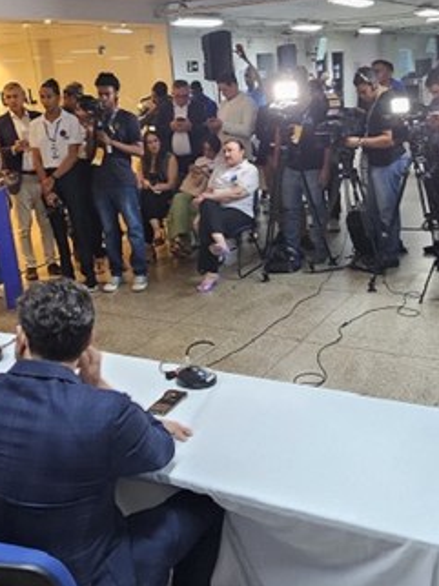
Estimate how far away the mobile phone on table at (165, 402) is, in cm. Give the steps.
Opposite edges: (155, 415), (181, 389)
Real size ≈ 11.3 cm
Size in pixels = √((181 − 155)² + (415 − 389)²) = 37 px
Focal length ≈ 630 px
Depth = focal length × real size / size in pixels = 630 × 11.3 / 37 = 192.4 cm
